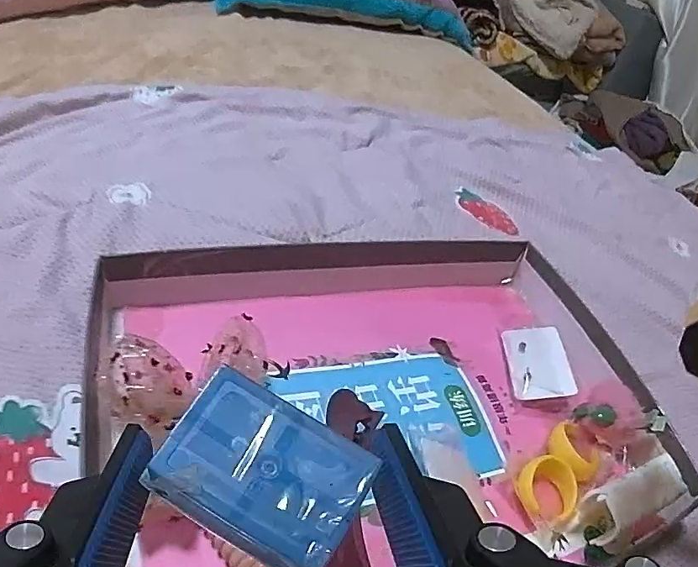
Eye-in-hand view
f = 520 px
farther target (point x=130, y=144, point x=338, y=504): point x=130, y=144
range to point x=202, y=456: 9.3 centimeters
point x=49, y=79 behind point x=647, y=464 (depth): 33.5 centimeters
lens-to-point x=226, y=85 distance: 61.4 centimeters
